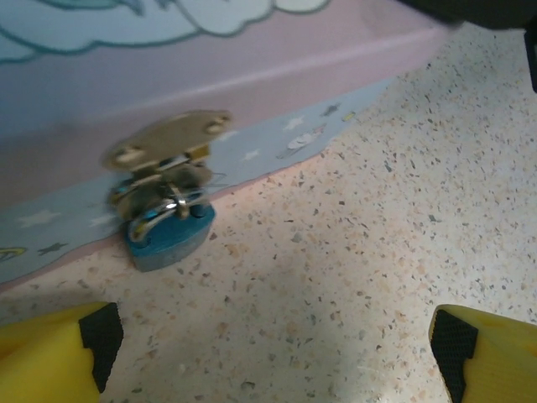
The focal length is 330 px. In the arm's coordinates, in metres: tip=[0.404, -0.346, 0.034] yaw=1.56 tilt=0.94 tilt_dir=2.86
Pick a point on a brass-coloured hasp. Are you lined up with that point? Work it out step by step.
Brass-coloured hasp: at (168, 138)
Spot straight below the gripper: (253, 324)
Gap right in the image ≈ -0.034 m
Gap up in the image ≈ 0.026 m
Image right, in the arm's axes = (cos(yaw), sin(yaw)) = (cos(1.56), sin(1.56)) = (0.011, 1.000)
Image up, in the arm's axes = (-sin(yaw), cos(yaw)) = (-1.000, 0.011)
Move = gap right · image right + gap up · image up = -0.034 · (0.011, 1.000) + 0.026 · (-1.000, 0.011) = (-0.026, -0.034) m
Goal = tip + move = (0.404, -0.346) + (-0.026, -0.034) = (0.378, -0.380) m
Length of the move = √((-0.026)² + (-0.034)²) = 0.043 m
Lined up (within 0.02 m)? 0.043 ≥ 0.02, so no
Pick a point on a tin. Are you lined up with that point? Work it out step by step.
Tin: at (252, 58)
Spot straight below the gripper: (253, 324)
Gap right in the image ≈ -0.023 m
Gap up in the image ≈ 0.036 m
Image right, in the arm's axes = (cos(yaw), sin(yaw)) = (cos(1.56), sin(1.56)) = (0.011, 1.000)
Image up, in the arm's axes = (-sin(yaw), cos(yaw)) = (-1.000, 0.011)
Move = gap right · image right + gap up · image up = -0.023 · (0.011, 1.000) + 0.036 · (-1.000, 0.011) = (-0.036, -0.023) m
Goal = tip + move = (0.404, -0.346) + (-0.036, -0.023) = (0.368, -0.369) m
Length of the move = √((-0.036)² + (-0.023)²) = 0.043 m
Lined up (within 0.02 m)? 0.043 ≥ 0.02, so no
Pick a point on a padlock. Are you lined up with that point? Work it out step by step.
Padlock: at (169, 237)
Spot straight below the gripper: (253, 324)
Gap right in the image ≈ -0.031 m
Gap up in the image ≈ 0.020 m
Image right, in the arm's axes = (cos(yaw), sin(yaw)) = (cos(1.56), sin(1.56)) = (0.011, 1.000)
Image up, in the arm's axes = (-sin(yaw), cos(yaw)) = (-1.000, 0.011)
Move = gap right · image right + gap up · image up = -0.031 · (0.011, 1.000) + 0.020 · (-1.000, 0.011) = (-0.020, -0.031) m
Goal = tip + move = (0.404, -0.346) + (-0.020, -0.031) = (0.384, -0.377) m
Length of the move = √((-0.020)² + (-0.031)²) = 0.037 m
Lined up (within 0.02 m)? 0.037 ≥ 0.02, so no
